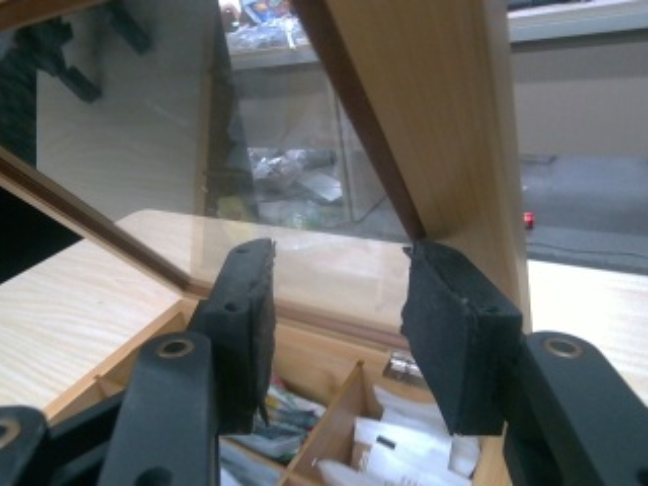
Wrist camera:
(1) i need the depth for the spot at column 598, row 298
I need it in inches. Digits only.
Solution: 14.3
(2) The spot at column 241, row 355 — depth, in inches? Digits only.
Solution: 2.8
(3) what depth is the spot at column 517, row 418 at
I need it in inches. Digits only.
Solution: 2.8
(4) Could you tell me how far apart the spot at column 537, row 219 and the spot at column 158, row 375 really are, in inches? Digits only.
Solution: 72.1
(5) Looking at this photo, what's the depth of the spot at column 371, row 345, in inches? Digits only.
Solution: 9.4
